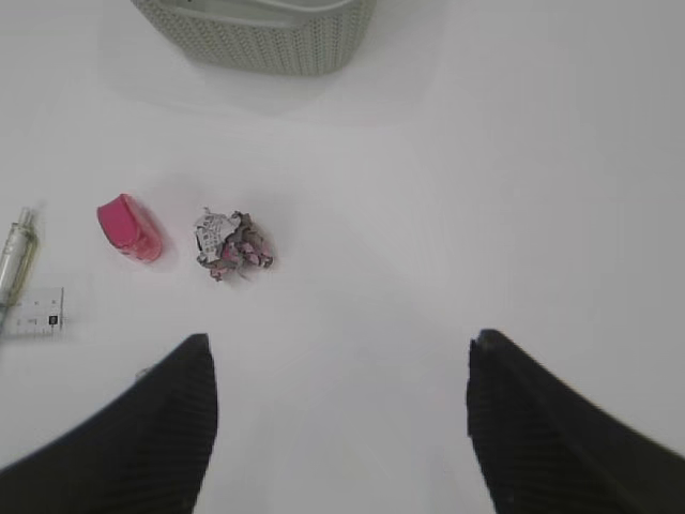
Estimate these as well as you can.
Estimate the camera's range to the spot at (152, 278). (Unit: centimeters)
32.3 centimeters
distance from camera to the spot at (294, 295), in centimeters?
32.0 centimeters
depth of the spot at (381, 492)
(Unit: centimeters)
29.7 centimeters
How far is the spot at (381, 492) to the spot at (182, 477), in centimeters?
22.9 centimeters
